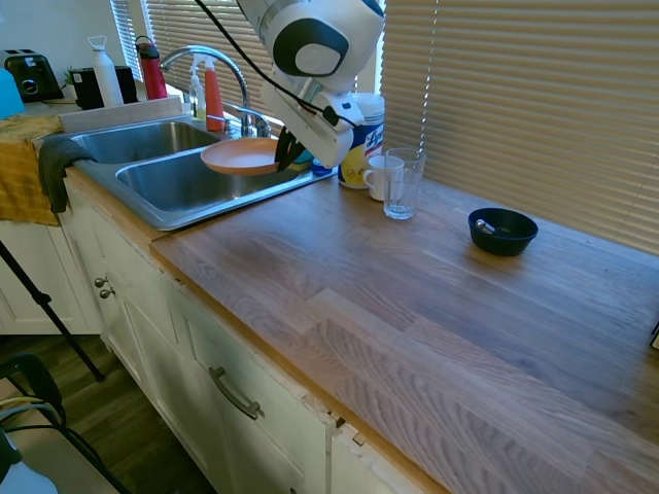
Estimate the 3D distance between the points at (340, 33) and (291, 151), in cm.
24.9
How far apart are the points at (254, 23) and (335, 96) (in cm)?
15.5
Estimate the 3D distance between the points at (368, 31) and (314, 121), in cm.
17.1
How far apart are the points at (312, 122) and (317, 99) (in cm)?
5.9
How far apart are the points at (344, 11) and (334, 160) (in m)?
0.22
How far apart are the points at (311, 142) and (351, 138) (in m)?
0.07
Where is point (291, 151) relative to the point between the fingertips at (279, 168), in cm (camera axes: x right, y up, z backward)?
2.9, 2.1, 5.1
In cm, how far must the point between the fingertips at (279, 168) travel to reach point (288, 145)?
6.5
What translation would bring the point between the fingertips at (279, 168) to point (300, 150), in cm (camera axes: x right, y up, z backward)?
4.4, 2.4, 4.5
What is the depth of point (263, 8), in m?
0.54
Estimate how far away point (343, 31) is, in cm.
55.4
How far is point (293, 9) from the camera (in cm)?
51.8
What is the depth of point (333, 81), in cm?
62.4
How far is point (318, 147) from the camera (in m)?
0.70
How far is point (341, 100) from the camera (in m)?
0.66
